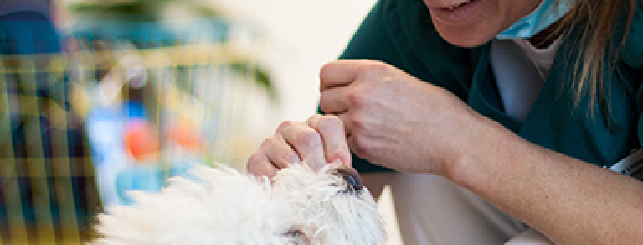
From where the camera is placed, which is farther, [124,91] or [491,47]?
[124,91]

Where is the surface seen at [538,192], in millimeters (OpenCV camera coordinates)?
(196, 63, 859)

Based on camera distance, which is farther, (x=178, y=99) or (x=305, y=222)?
(x=178, y=99)

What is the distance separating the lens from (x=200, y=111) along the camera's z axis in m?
2.18

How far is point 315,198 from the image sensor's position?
32.7 inches

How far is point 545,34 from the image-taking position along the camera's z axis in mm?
1002

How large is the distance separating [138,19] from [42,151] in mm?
905

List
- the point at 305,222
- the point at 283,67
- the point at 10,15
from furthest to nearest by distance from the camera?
1. the point at 283,67
2. the point at 10,15
3. the point at 305,222

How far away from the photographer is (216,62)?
215cm

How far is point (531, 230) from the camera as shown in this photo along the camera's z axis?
97cm

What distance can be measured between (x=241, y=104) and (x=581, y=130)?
1482 millimetres

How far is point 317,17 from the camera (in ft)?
16.7

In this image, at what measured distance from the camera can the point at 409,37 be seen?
45.0 inches

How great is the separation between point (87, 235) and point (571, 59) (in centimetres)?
132

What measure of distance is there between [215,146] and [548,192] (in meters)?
1.48

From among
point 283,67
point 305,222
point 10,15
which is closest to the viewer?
point 305,222

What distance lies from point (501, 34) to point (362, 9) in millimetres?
4089

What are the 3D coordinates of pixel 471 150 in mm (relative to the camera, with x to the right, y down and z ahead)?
(139, 26, 886)

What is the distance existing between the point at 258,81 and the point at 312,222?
1622 millimetres

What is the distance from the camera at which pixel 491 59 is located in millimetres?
1085

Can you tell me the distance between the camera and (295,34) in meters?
5.14

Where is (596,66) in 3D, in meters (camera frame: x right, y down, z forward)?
(0.25, -0.05, 0.87)
